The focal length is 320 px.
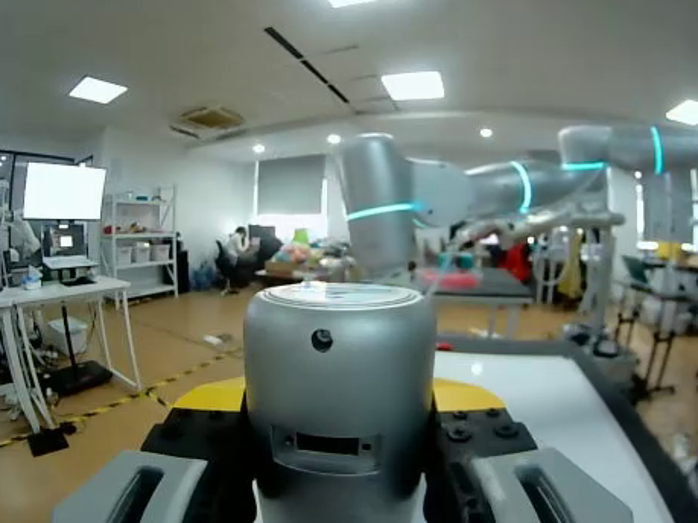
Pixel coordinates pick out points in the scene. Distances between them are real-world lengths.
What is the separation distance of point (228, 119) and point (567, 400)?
4.600m

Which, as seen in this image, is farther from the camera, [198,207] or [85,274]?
[198,207]

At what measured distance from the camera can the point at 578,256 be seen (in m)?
3.567

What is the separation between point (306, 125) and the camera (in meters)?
4.167

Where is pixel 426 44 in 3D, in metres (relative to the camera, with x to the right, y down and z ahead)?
(0.666, -1.817, 2.217)

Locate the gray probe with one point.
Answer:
[338,353]

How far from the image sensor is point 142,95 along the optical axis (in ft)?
9.133

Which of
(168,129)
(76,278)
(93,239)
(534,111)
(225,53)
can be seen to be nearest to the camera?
(76,278)

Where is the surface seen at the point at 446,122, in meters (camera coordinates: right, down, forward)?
(1.299, -1.828, 3.852)

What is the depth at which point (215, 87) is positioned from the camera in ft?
9.657

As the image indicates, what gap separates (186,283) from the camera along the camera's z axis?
487.7cm

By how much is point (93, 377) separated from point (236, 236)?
4.162 meters

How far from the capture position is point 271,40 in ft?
7.092

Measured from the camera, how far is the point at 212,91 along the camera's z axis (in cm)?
304.3

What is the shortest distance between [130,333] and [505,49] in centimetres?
354.6

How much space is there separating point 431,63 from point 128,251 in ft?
14.281

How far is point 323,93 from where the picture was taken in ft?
10.929

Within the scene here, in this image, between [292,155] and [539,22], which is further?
[292,155]
